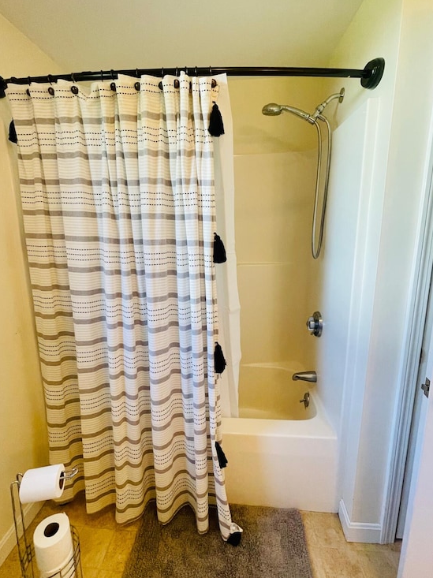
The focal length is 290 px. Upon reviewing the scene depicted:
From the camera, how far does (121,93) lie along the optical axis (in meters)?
1.06

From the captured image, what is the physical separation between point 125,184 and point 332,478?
1658 millimetres

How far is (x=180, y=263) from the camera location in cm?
117

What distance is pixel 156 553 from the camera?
1.29 meters

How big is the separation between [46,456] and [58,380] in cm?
51

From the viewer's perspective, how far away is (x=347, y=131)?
1291 millimetres

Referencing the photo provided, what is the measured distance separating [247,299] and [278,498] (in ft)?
3.92

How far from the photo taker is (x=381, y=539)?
134 centimetres

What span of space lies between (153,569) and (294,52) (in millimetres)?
2540

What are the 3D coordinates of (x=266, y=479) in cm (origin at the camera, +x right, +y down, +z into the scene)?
(25, 95, 146)

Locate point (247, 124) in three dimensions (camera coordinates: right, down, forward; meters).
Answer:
(0.20, -1.10, 1.89)

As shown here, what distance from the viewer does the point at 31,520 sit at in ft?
4.68

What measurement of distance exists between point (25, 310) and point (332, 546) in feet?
5.85

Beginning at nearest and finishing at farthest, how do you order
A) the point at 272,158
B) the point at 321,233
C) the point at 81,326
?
the point at 81,326, the point at 321,233, the point at 272,158

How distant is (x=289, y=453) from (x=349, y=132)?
1.51 m

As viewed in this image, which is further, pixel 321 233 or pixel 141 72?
pixel 321 233

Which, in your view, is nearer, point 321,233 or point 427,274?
point 427,274

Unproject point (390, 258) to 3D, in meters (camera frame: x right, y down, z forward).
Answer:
(0.65, -0.12, 1.08)

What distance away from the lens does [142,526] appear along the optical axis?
4.62ft

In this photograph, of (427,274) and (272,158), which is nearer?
(427,274)

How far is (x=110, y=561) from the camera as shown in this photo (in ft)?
4.15

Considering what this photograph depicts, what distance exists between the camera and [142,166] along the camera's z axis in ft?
3.56

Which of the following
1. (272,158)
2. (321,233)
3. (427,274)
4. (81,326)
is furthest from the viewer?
(272,158)
